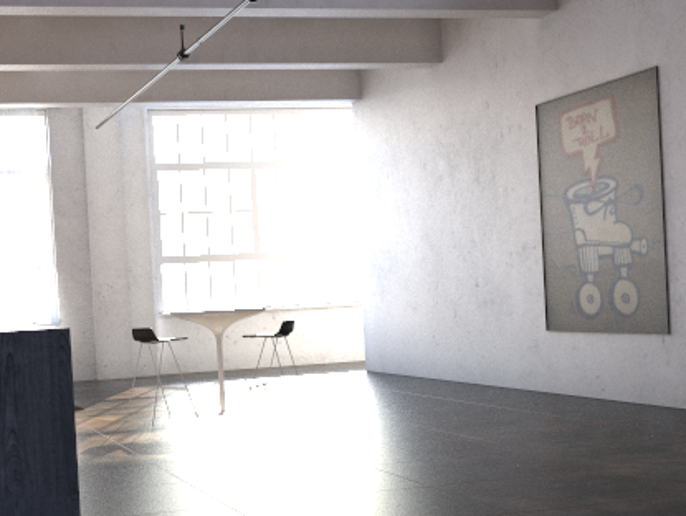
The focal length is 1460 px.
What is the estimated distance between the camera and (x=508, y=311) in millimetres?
14553

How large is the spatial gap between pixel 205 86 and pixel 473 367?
5205mm

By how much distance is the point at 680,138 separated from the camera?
11.3 m

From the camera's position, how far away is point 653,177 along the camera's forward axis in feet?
38.3

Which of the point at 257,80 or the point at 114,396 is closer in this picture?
the point at 114,396

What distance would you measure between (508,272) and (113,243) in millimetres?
7574

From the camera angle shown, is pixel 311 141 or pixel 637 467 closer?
pixel 637 467

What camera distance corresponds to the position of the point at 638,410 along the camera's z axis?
11.4 meters

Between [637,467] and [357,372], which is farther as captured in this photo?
[357,372]

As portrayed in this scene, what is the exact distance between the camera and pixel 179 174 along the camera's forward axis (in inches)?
830

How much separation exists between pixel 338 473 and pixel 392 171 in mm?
9519

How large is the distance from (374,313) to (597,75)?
21.9 feet

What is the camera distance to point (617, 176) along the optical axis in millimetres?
12269

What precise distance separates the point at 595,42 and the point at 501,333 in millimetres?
3430

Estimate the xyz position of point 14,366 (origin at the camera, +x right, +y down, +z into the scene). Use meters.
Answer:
(-1.48, 0.49, 6.60)

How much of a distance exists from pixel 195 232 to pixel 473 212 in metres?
6.76

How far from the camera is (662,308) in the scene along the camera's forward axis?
11.6m

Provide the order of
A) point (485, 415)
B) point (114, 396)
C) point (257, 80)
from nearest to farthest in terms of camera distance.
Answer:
point (485, 415)
point (114, 396)
point (257, 80)

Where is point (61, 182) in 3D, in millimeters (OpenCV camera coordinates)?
(-3875, -1030, 20296)

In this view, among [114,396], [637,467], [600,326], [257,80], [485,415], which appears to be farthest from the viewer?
[257,80]

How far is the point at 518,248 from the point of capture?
14265 millimetres

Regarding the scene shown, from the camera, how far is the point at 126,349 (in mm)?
20348

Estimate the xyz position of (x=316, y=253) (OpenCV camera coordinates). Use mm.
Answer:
(-390, -55, 21621)
